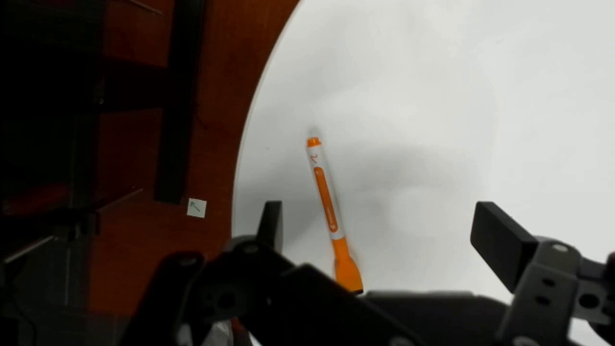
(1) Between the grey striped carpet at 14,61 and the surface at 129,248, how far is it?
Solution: not visible
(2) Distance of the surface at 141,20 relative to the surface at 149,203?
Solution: 49 cm
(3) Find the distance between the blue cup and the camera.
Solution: not in frame
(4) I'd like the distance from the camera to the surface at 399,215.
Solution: 27 cm
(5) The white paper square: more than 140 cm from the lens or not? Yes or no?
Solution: no
